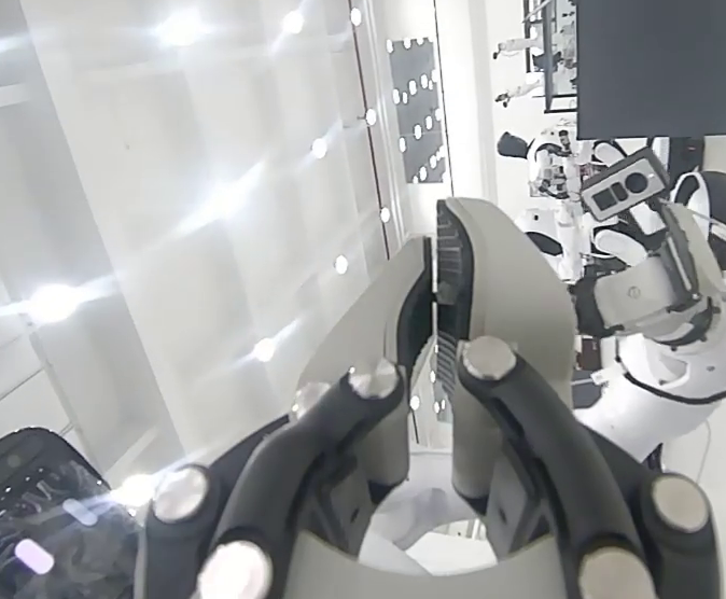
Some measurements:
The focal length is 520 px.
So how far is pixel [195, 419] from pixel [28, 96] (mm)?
about 2965mm
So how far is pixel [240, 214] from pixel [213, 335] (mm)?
about 1220mm
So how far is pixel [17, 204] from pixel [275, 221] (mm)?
about 2454mm
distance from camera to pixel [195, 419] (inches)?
about 195.3in
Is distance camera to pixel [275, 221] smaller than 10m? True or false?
true
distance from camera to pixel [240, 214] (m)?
about 5.301m
